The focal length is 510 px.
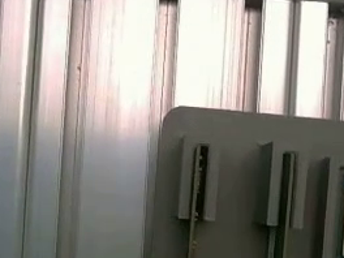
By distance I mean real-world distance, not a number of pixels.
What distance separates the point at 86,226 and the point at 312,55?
13.1 centimetres

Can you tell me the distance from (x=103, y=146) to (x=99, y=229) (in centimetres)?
3.8

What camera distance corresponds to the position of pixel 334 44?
24.8 cm

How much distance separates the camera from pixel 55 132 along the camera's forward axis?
0.234 meters

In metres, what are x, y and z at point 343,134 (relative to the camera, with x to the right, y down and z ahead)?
(0.078, 0.003, 0.234)

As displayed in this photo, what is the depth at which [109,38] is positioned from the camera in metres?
0.242

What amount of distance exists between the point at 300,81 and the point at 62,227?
12.9 centimetres

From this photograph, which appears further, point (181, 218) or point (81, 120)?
point (81, 120)

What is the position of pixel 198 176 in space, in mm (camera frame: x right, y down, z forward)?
(11, 20, 208)

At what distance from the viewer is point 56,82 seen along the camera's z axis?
0.238m

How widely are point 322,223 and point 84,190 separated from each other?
10.7 cm

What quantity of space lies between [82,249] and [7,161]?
0.052m

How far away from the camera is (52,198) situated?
0.229m

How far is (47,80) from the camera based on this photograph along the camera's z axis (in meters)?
0.237

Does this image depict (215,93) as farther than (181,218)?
Yes

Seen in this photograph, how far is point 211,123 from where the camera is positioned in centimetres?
23.3

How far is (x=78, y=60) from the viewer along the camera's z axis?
0.241 meters

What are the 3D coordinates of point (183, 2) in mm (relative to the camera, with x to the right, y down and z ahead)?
(5, -58, 246)

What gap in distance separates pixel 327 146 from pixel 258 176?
35 millimetres

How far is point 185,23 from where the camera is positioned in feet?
0.802
